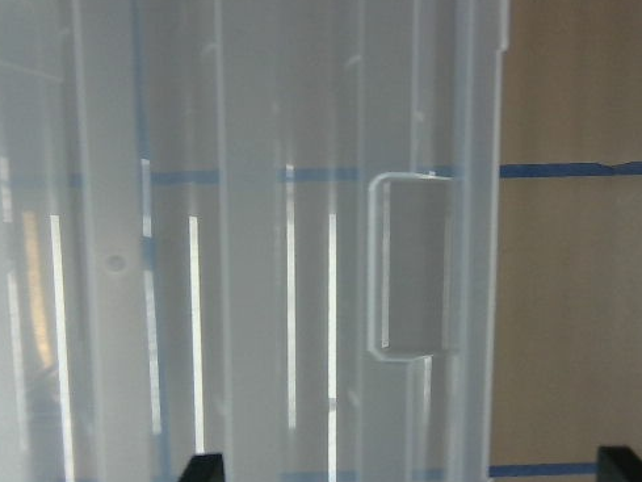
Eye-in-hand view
The picture puts point column 205, row 137 at a depth of 45.9 cm.
Point column 569, row 243 is at a depth of 45.5 cm.
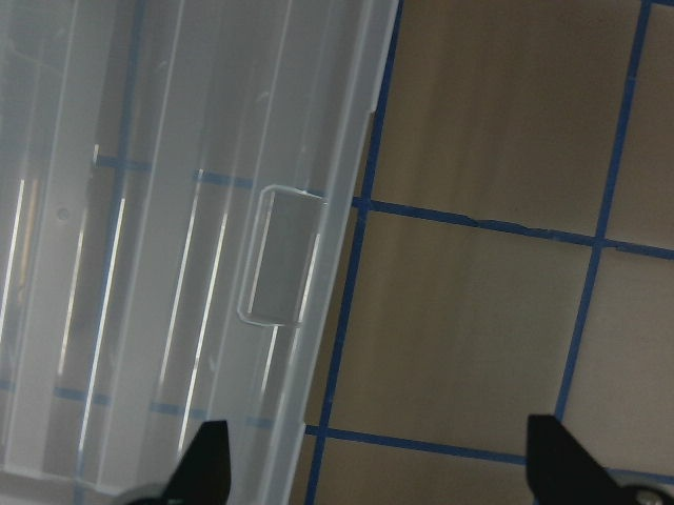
The picture puts point column 474, row 325 at a depth of 49.6 cm.
Point column 13, row 351 is at a depth of 49.2 cm.
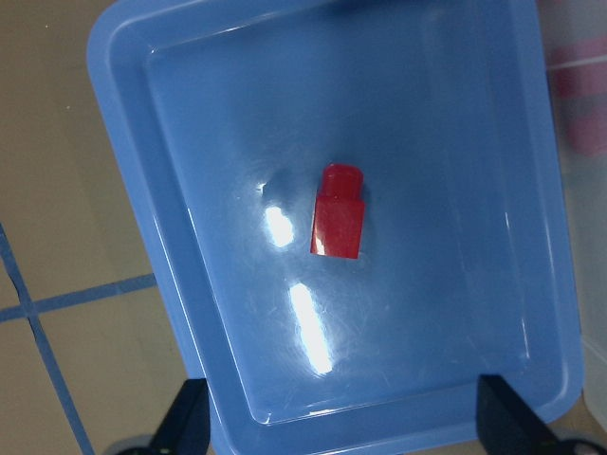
The picture puts point column 223, row 405 at a depth of 31.5 cm.
Point column 538, row 397 is at a depth of 31.2 cm.
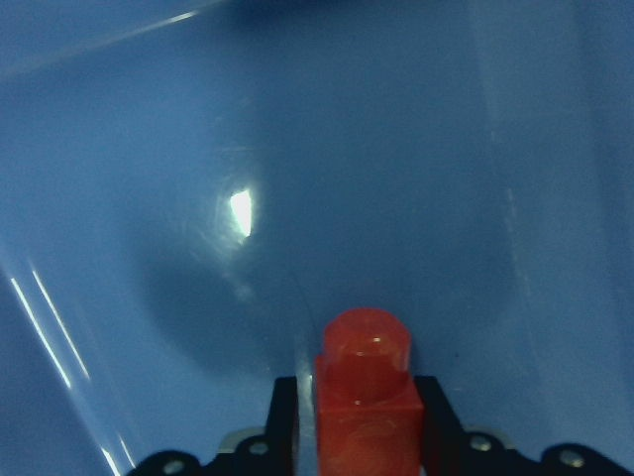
The picture puts point column 113, row 194 at a depth of 14.1 cm.
Point column 302, row 79 is at a depth of 13.7 cm.
